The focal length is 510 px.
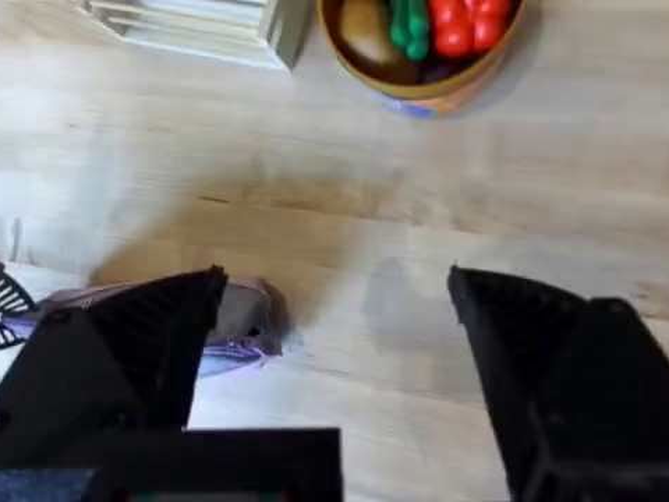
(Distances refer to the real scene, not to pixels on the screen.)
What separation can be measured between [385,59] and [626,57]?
0.655 ft

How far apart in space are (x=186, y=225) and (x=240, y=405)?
0.567 ft

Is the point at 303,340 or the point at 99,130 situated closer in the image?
the point at 303,340

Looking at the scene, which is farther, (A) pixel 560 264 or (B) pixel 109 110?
(B) pixel 109 110

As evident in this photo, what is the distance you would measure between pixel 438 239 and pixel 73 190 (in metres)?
0.36

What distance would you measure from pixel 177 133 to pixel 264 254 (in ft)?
0.48

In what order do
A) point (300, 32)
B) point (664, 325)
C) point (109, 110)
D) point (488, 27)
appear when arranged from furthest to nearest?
point (109, 110), point (300, 32), point (664, 325), point (488, 27)

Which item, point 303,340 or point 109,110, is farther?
point 109,110

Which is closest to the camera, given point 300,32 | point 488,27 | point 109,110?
point 488,27

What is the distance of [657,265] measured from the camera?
1.265 ft

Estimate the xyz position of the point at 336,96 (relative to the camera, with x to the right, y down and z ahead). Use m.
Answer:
(0.002, -0.137, 0.450)

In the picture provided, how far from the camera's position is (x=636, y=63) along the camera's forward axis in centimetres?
39.2

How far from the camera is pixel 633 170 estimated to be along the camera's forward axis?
391 mm

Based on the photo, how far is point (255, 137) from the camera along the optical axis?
1.531 ft

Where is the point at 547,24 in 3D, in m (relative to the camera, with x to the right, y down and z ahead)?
(0.171, -0.183, 0.409)

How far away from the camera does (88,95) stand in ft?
1.68

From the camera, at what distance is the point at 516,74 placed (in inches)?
16.28

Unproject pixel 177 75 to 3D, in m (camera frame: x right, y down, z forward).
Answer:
(-0.151, -0.169, 0.488)

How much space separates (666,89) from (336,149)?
0.26 meters

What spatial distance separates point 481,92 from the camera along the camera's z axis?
0.42m

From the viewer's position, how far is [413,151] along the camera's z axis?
43.2cm

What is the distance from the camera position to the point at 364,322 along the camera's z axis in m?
0.44

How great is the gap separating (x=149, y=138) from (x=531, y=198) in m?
0.35
